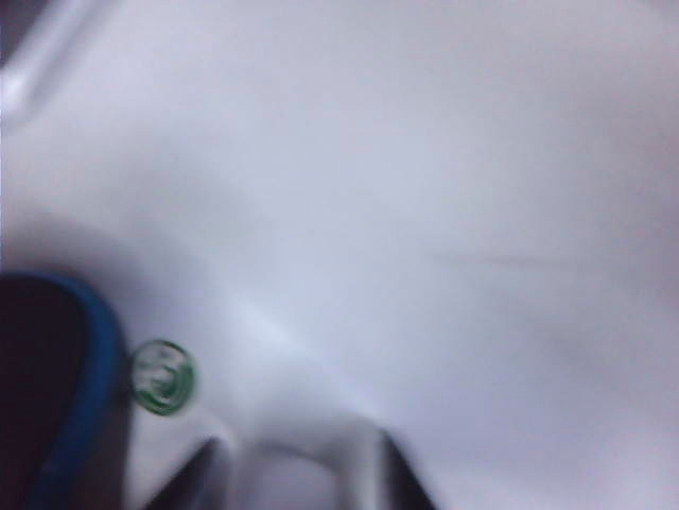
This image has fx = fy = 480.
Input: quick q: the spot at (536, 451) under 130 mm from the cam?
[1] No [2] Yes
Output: 2
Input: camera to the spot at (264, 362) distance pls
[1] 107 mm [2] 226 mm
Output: 1
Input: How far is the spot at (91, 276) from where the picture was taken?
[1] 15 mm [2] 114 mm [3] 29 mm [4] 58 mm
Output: 2
